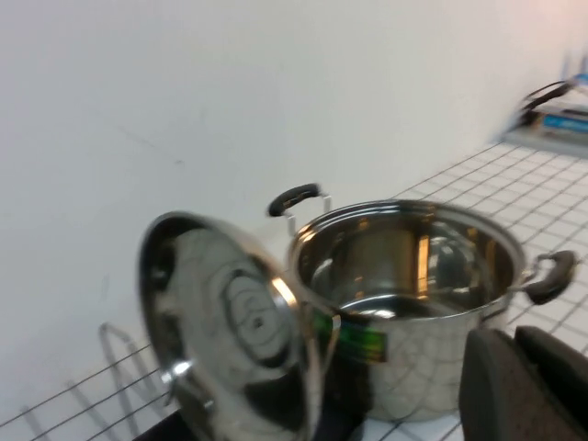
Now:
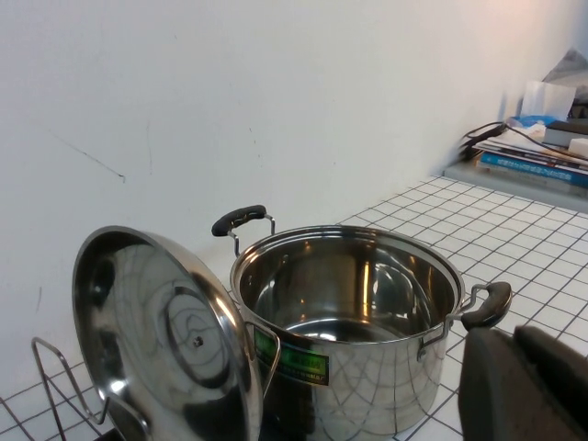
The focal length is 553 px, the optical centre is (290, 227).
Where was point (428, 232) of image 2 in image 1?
[488, 202]
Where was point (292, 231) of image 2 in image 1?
[347, 208]
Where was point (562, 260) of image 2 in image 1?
out of view
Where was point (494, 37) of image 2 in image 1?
out of view
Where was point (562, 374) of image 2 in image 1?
on the gripper
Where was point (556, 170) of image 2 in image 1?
out of view
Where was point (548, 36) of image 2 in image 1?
out of view
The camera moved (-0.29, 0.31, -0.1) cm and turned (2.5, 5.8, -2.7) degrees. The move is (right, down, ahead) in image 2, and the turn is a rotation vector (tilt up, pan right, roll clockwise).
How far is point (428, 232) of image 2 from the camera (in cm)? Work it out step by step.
In image 1: (488, 202)
Lens distortion: small
With the camera's turn undone = (488, 202) rotated by (-2.5, -5.8, 2.7) degrees = (427, 234)
Shift in y = 234 - 232 = 2 px, too small to triangulate
Estimated depth ≈ 85.9 cm
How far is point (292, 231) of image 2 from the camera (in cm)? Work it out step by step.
In image 1: (347, 208)
Lens distortion: small
With the camera's turn undone = (347, 208) rotated by (-2.5, -5.8, 2.7) degrees = (291, 234)
Shift in y = 234 - 231 = 3 px, too small to triangulate
Estimated depth ≈ 60.3 cm
